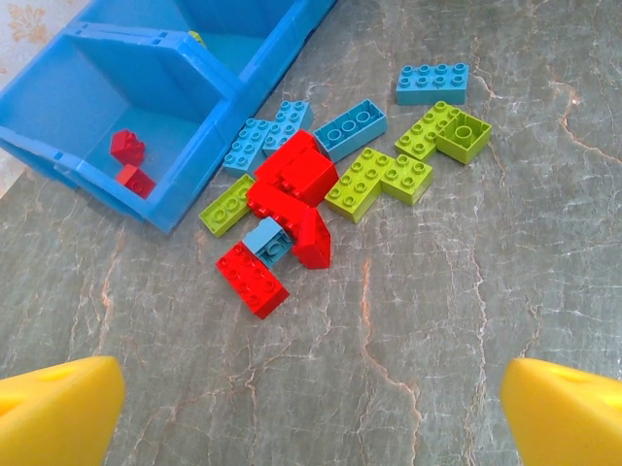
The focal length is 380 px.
If a flashlight at the small red lego at (x=254, y=282) were aimed straight at the light blue brick at (x=426, y=84), which way across the photo would its beam point, right or left?
right
Camera's view: is rightward or leftward the way to push the small red lego at (x=254, y=282) so it ends up touching the light blue brick at (x=426, y=84)?
rightward
Turn the image a quarter turn anticlockwise: which of the light blue brick at (x=426, y=84) or the small red lego at (x=254, y=282) is then nearer the left-hand edge?
the light blue brick
